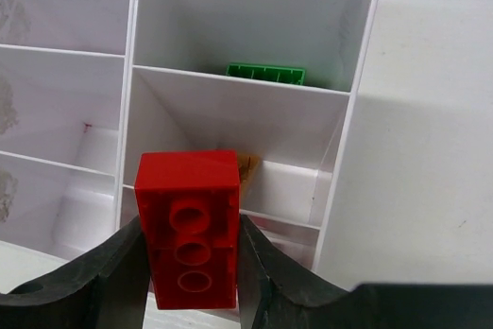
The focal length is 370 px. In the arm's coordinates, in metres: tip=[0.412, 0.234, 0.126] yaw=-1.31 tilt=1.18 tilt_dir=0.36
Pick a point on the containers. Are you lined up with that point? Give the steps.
Containers: pixel (133, 76)
Where the gripper would land if it went straight down: (193, 223)
Gap right in the image ≈ -0.025 m
Gap up in the image ≈ 0.065 m
Image right, in the arm's axes = (cos(yaw), sin(yaw)) = (cos(-1.31), sin(-1.31)) = (0.258, -0.966)
Image up, in the arm's axes = (-sin(yaw), cos(yaw)) = (0.966, 0.258)
Move = gap right · image right + gap up · image up = -0.025 · (0.258, -0.966) + 0.065 · (0.966, 0.258) = (0.056, 0.041) m
New position = tip + move = (0.412, 0.234) + (0.056, 0.041) = (0.468, 0.275) m
Distance to move = √(0.056² + 0.041²) = 0.069 m
Lined up (within 0.02 m)? 0.069 ≥ 0.02, so no
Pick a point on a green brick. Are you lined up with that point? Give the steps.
Green brick: pixel (265, 73)
Where the gripper would land if it went straight down: (193, 223)
Gap right in the image ≈ 0.028 m
Gap up in the image ≈ 0.099 m
Image right, in the arm's axes = (cos(yaw), sin(yaw)) = (cos(-1.31), sin(-1.31)) = (0.258, -0.966)
Image up, in the arm's axes = (-sin(yaw), cos(yaw)) = (0.966, 0.258)
Move = gap right · image right + gap up · image up = 0.028 · (0.258, -0.966) + 0.099 · (0.966, 0.258) = (0.103, -0.002) m
New position = tip + move = (0.412, 0.234) + (0.103, -0.002) = (0.515, 0.232) m
Distance to move = √(0.103² + (-0.002)²) = 0.103 m
Lined up (within 0.02 m)? 0.103 ≥ 0.02, so no
